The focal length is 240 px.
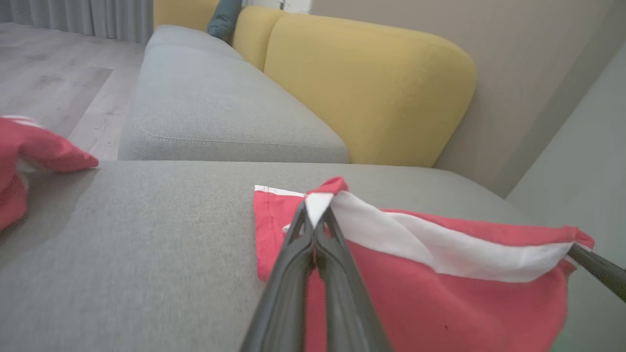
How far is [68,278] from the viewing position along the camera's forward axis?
16.4 cm

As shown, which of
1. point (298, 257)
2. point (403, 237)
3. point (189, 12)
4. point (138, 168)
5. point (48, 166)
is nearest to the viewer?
point (298, 257)

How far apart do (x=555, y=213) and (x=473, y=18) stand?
2.344 feet

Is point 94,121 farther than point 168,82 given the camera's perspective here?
Yes

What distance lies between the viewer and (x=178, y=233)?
0.22 meters

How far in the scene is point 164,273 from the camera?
18.7 cm

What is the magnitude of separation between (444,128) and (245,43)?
5.248ft

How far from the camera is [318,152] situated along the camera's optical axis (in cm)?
64.5

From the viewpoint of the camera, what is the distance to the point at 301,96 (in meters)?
1.05

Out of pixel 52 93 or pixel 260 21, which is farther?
pixel 260 21

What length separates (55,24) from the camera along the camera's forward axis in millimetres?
2311

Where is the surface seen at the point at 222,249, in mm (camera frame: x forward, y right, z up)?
(222, -85, -59)

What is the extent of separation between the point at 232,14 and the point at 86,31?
195.0 centimetres

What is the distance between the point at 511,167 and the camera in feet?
2.39

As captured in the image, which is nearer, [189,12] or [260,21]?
[260,21]

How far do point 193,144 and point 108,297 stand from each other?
1.232 feet

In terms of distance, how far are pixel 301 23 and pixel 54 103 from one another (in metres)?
1.26

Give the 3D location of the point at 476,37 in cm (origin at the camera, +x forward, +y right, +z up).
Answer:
(74.3, 52.4, 48.2)

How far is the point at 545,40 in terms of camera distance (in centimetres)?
59.4

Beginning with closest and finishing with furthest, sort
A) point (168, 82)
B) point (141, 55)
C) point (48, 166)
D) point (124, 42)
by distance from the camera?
point (48, 166) < point (168, 82) < point (141, 55) < point (124, 42)

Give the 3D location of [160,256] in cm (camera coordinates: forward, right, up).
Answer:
(19.9, -12.9, -6.0)

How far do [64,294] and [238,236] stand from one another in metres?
0.13

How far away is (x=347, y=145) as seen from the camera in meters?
0.79
